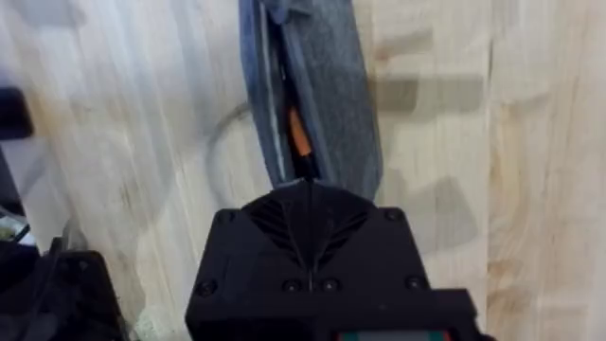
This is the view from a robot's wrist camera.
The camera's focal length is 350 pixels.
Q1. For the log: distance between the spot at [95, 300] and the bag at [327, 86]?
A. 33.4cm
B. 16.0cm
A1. A

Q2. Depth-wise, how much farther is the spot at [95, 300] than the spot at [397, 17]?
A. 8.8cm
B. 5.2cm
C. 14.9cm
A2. A

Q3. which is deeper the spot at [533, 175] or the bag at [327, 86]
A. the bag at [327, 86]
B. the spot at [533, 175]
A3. B

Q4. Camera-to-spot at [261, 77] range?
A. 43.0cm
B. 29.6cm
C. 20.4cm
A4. C

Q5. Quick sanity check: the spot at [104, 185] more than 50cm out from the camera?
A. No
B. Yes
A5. A

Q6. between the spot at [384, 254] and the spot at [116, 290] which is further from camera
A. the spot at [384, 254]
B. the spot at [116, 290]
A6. B

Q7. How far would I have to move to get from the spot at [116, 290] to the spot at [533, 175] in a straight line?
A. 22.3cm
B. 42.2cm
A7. B

